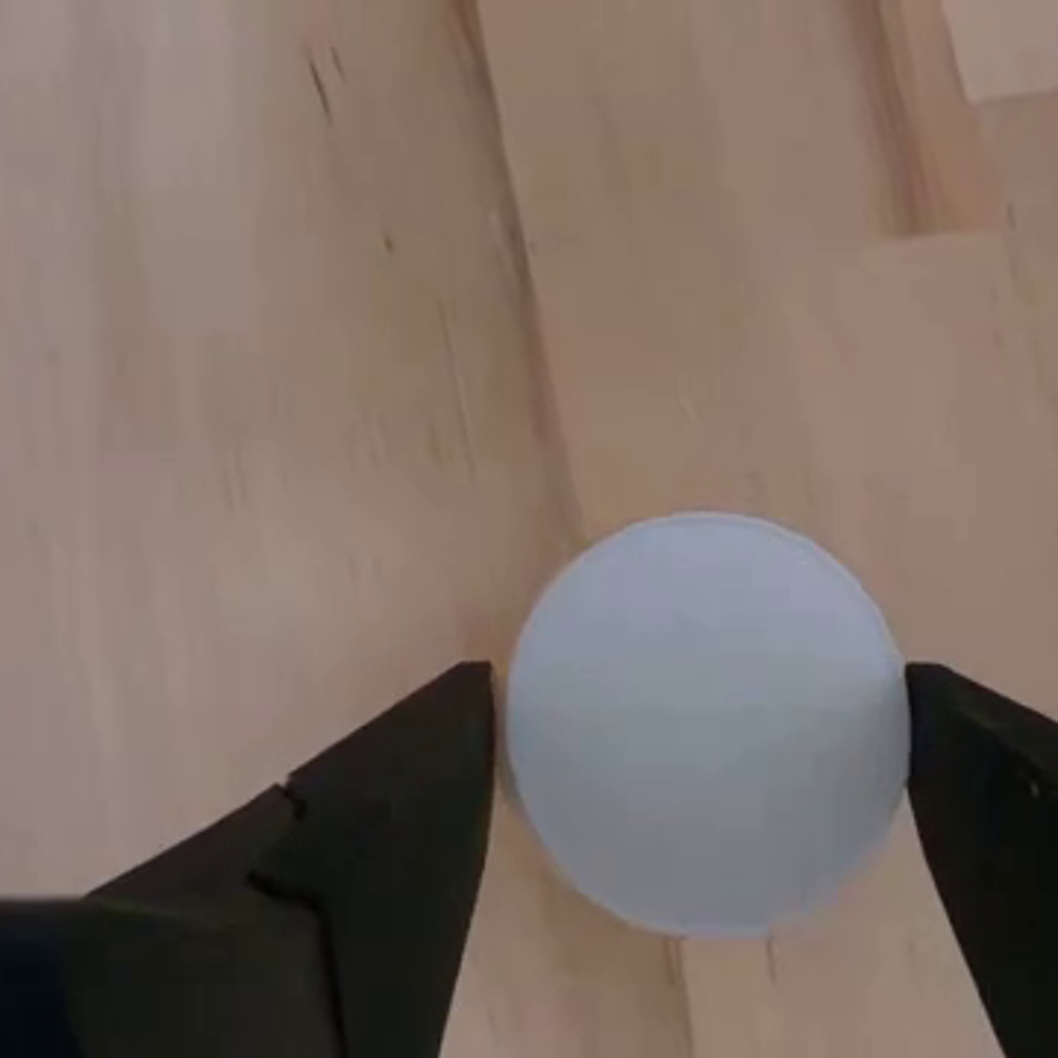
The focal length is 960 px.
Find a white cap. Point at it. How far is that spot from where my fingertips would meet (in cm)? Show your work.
Where the fingertips would meet: pixel (714, 701), depth ≈ 10.9 cm
White cap: pixel (706, 721), depth ≈ 10.2 cm
Ahead = object depth - fingertip depth = 10.2 - 10.9 = -0.7 cm
Right of the fingertips ≈ -0.1 cm
Down from the fingertips ≈ 0.1 cm
Total distance = sqrt(ahead^2 + right^2 + down^2) = sqrt((-0.7)^2 + (-0.1)^2 + 0.1^2) = 0.7 cm
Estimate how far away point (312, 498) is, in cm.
16.4
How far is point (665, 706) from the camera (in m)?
0.102
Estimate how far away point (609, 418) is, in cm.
17.1
